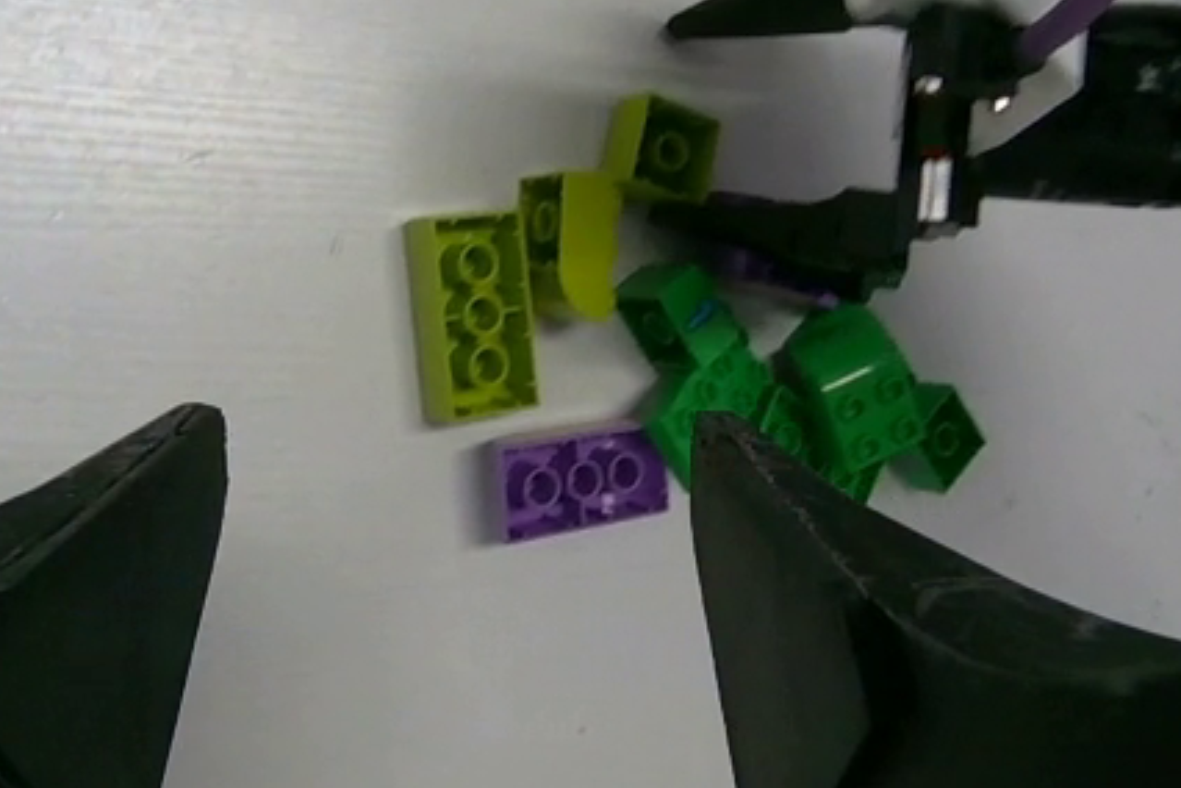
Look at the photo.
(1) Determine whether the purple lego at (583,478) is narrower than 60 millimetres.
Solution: yes
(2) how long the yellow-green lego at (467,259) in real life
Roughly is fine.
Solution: 64 millimetres
